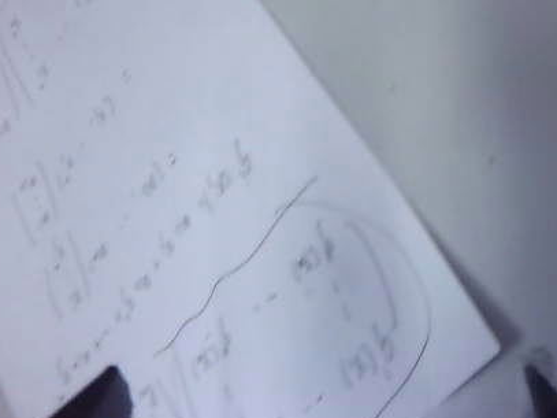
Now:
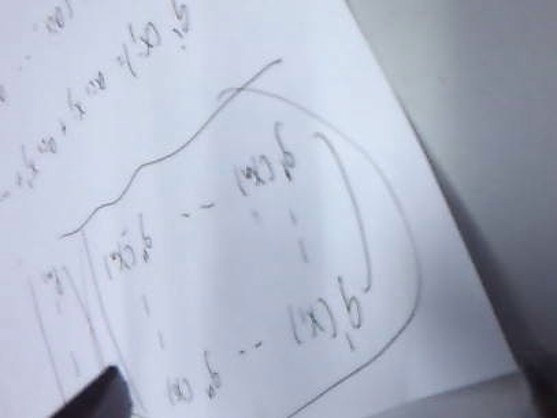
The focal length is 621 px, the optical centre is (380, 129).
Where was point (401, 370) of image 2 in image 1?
[427, 385]
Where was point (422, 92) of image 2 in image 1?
[411, 179]
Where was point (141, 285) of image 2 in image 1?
[223, 377]
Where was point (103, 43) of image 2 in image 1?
[187, 193]
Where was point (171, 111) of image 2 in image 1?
[240, 232]
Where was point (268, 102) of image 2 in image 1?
[310, 208]
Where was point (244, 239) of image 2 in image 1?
[301, 315]
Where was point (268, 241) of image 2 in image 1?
[320, 312]
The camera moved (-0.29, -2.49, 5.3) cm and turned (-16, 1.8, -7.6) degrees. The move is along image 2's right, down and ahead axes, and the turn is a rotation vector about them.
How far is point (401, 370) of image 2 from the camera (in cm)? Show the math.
Match in image 1: (427, 385)
Lens distortion: small
With the camera's turn undone = (427, 385) rotated by (16, -1.8, 7.6) degrees = (384, 201)
Disparity in y = 201 − 370 = -169 px
Pixels from centre = 201 − 129 = 72 px
Depth = (focal length × move down − pixels from centre × move ahead) ÷ disparity = (621 × (-2.49) − 72 × 5.3) ÷ (-169) = (-1546.29 − 381.6) ÷ (-169) = -1927.89 ÷ (-169) = 11.4 cm
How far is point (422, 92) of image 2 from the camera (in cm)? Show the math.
Match in image 1: (411, 179)
Lens distortion: small
With the camera's turn undone = (411, 179) rotated by (16, -1.8, 7.6) degrees = (396, 7)
Disparity in y = 7 − 92 = -85 px
Pixels from centre = 7 − 129 = -122 px
Depth = (focal length × move down − pixels from centre × move ahead) ÷ disparity = (621 × (-2.49) − (-122) × 5.3) ÷ (-85) = (-1546.29 − (-646.6)) ÷ (-85) = -899.69 ÷ (-85) = 10.6 cm
